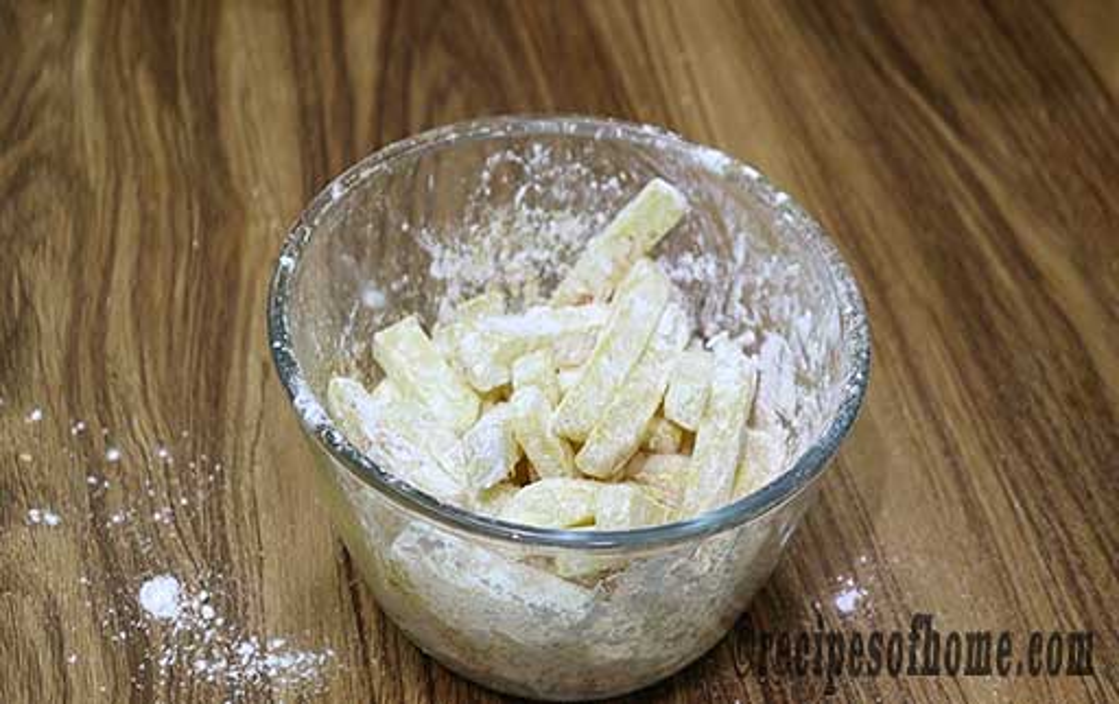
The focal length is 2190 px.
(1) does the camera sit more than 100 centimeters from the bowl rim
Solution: No.
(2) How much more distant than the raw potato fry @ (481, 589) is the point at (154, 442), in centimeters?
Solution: Estimated 11.6 centimeters.
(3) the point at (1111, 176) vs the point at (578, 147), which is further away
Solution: The point at (1111, 176) is further away.
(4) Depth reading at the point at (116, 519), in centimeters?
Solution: Maybe 72.8 centimeters.
